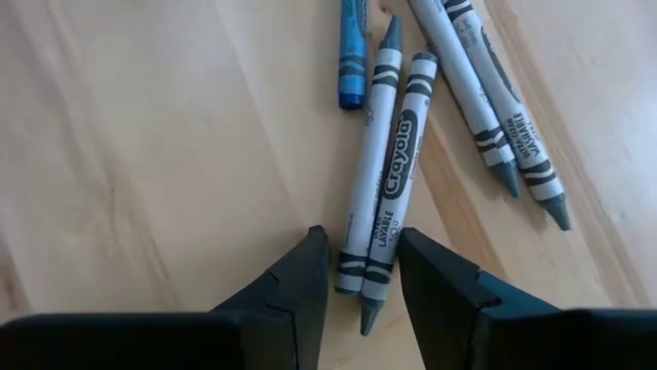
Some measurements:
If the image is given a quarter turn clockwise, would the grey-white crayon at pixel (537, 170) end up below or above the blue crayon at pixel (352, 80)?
below

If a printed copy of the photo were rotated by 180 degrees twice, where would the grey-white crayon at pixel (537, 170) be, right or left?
right

